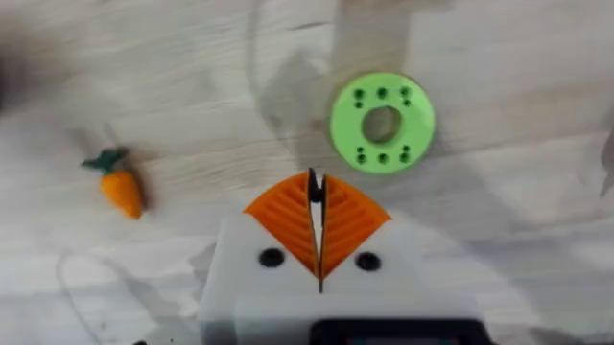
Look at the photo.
What's the distance from my viewpoint to the carrot? No need to be exact. The distance from the camera to the carrot is 337 millimetres.
Looking at the picture, what's the actual width of the green holed plastic disc? No need to be exact. In reality, the green holed plastic disc is 89 millimetres wide.
